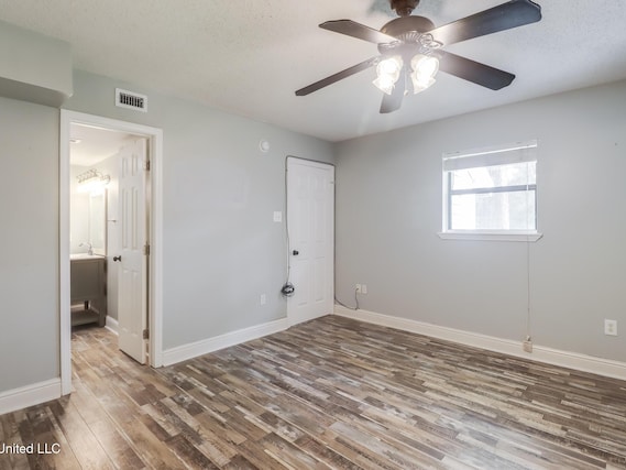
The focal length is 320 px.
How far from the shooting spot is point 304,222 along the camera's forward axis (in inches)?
171

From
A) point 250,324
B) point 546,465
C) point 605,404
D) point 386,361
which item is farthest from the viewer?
point 250,324

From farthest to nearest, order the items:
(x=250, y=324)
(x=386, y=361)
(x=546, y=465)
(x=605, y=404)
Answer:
1. (x=250, y=324)
2. (x=386, y=361)
3. (x=605, y=404)
4. (x=546, y=465)

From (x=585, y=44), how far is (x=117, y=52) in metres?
3.19

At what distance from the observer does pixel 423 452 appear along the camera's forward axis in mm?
1832

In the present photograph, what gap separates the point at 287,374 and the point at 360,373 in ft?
2.07

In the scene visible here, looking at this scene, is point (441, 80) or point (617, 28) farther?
point (441, 80)

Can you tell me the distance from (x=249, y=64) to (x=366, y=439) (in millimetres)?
2690

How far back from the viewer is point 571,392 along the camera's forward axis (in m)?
2.49

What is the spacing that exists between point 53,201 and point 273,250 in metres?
2.17

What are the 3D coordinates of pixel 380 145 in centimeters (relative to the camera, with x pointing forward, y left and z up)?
(425, -88, 117)

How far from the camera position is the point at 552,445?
190 centimetres

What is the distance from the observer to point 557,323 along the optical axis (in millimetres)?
3008

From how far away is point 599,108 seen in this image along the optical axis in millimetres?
2787

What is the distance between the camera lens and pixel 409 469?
5.58ft

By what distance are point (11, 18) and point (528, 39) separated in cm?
318

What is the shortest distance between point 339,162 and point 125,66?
113 inches

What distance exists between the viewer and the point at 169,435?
6.52ft

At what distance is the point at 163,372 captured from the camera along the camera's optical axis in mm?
2854

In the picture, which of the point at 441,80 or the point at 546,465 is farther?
the point at 441,80

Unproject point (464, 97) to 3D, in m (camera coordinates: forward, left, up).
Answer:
(3.04, -1.43, 1.29)

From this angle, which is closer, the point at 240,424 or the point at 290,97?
the point at 240,424

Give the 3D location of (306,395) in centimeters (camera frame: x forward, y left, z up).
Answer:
(246, 5, -121)
